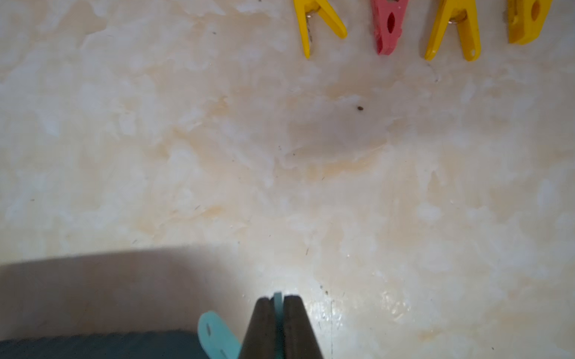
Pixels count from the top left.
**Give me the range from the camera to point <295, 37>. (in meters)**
The camera is 0.18 meters from point <295, 37>.

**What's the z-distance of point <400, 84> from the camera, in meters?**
Roughly 0.18 meters from the viewpoint.

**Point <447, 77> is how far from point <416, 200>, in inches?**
About 3 inches apart.

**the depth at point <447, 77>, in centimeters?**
18 centimeters, roughly.

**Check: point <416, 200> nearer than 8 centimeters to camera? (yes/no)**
no

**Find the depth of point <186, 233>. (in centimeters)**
Estimated at 19 centimeters.

